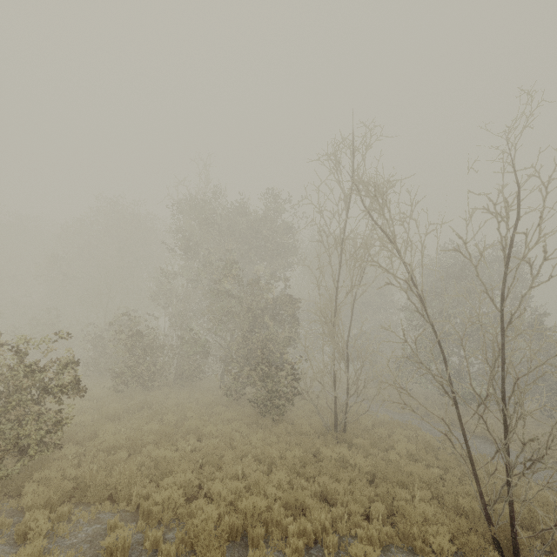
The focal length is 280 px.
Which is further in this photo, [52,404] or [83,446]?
[52,404]

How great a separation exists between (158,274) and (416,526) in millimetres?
19475

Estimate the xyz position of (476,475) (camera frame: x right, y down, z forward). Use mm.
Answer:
(4474, 4454, 6293)

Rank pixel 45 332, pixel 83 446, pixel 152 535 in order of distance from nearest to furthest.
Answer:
1. pixel 152 535
2. pixel 83 446
3. pixel 45 332

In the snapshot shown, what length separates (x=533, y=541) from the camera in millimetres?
6562

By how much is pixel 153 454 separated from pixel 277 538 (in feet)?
15.9

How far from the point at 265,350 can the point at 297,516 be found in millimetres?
8525

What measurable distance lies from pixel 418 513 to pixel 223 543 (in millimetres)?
4836

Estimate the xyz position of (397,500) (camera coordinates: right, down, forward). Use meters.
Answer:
(3.30, 6.17, 7.73)

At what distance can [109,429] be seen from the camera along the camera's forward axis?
10.0m

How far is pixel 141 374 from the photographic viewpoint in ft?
53.0

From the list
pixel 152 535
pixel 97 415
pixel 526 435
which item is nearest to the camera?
pixel 152 535

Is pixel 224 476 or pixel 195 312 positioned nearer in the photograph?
pixel 224 476

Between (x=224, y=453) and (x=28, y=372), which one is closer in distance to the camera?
(x=28, y=372)

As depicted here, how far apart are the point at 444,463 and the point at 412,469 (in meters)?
1.82

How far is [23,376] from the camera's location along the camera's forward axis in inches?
283

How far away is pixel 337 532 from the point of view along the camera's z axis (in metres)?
6.25

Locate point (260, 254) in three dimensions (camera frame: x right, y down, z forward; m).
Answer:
(-1.24, -1.66, 19.34)

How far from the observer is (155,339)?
18312mm

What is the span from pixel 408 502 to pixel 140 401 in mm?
12054

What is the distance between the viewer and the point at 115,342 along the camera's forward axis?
65.1 feet

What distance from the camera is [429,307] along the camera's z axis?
2050 cm

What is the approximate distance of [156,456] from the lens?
872 cm
